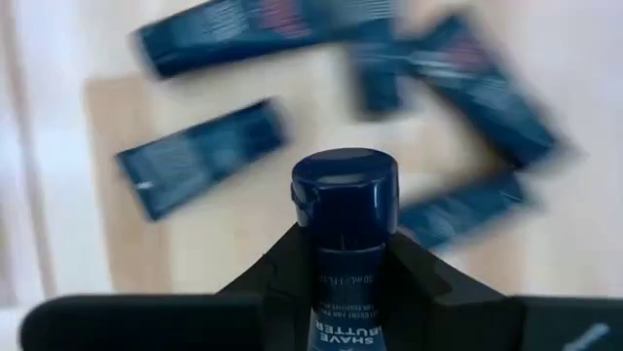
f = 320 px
The segment joining the navy tube at (346, 245) and the surface at (85, 165) has a length of 19 cm.
The picture puts the navy tube at (346, 245) at a depth of 8 cm.
Comparing the surface at (324, 237) with the surface at (346, 47), the object at greater depth is the surface at (346, 47).
